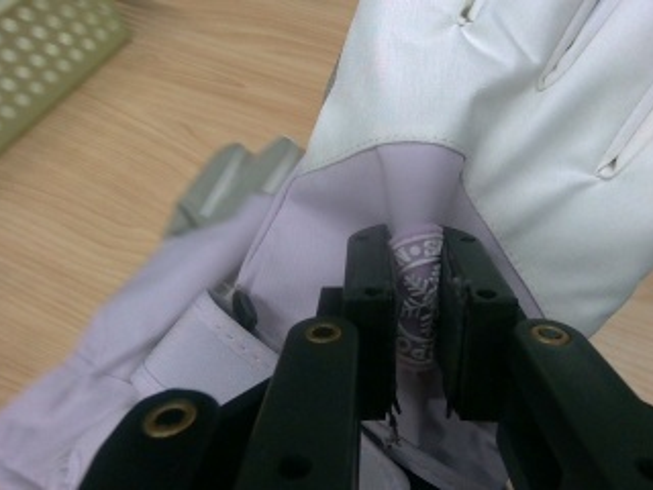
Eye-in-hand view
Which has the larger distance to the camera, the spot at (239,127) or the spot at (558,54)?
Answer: the spot at (239,127)
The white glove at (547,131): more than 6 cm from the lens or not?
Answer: yes
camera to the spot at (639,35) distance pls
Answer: 10.6 cm
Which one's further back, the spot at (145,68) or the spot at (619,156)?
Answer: the spot at (145,68)
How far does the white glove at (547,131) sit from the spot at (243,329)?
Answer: 11.3 cm
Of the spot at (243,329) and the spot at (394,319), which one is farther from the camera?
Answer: the spot at (243,329)
